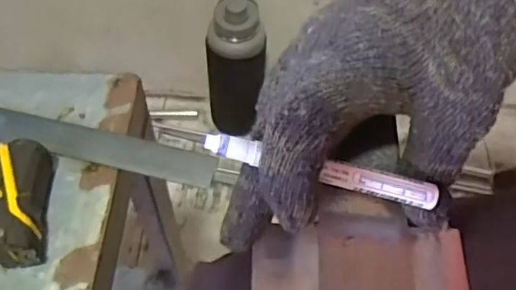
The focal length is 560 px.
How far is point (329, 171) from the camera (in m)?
0.239
